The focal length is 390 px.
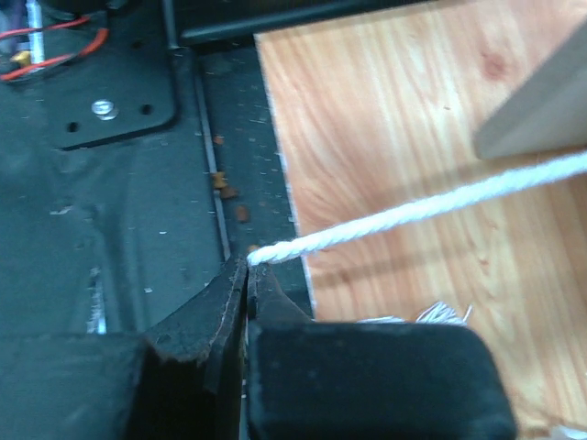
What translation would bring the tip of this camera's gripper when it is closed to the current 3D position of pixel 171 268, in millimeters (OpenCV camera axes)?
(-43, 6, 40)

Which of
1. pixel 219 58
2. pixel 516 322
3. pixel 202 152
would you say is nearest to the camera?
pixel 516 322

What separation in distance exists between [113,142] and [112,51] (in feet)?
0.171

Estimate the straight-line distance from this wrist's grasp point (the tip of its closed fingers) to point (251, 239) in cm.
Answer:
5.7

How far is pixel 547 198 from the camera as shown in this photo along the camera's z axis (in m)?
0.190

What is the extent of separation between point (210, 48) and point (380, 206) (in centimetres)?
13.3

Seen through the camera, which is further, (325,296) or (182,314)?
(325,296)

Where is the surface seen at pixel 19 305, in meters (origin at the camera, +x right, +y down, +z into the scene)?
(-0.135, 0.042, 0.183)

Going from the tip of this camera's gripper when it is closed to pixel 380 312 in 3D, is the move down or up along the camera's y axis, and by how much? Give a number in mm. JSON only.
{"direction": "down", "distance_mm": 25}

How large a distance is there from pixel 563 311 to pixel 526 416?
4.8cm

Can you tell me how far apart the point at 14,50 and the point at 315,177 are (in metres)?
0.188

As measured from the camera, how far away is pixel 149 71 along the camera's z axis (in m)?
0.204

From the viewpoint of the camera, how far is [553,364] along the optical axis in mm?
175

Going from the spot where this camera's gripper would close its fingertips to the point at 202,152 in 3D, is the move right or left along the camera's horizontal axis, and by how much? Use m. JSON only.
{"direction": "left", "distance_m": 0.030}

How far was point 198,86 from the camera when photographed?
0.217 m

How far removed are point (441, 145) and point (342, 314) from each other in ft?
0.314

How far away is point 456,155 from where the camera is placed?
0.644ft

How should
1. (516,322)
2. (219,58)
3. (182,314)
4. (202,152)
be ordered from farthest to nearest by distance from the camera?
(219,58), (202,152), (516,322), (182,314)

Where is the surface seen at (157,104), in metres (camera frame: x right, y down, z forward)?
(-0.071, -0.060, 0.200)

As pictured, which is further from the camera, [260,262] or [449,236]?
[449,236]

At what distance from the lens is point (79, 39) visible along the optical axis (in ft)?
0.683

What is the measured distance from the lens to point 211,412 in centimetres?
6.1

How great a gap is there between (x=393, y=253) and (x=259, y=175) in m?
0.082

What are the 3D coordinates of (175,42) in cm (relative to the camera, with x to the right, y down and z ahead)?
(-6.5, -9.8, 21.1)

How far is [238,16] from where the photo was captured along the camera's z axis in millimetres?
204

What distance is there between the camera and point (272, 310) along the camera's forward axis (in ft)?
0.301
